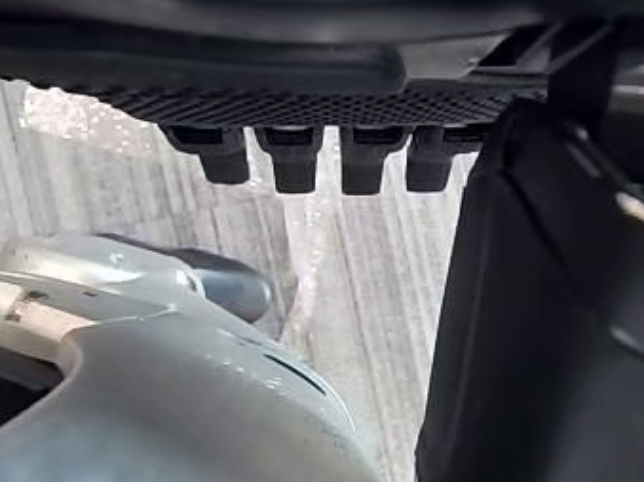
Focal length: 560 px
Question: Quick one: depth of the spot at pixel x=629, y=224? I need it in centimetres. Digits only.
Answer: 4.1

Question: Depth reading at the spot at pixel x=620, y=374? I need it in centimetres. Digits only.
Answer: 4.2

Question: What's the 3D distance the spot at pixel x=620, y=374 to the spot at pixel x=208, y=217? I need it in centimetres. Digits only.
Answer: 56.8

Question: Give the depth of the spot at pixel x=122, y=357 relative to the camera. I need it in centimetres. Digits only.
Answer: 8.6

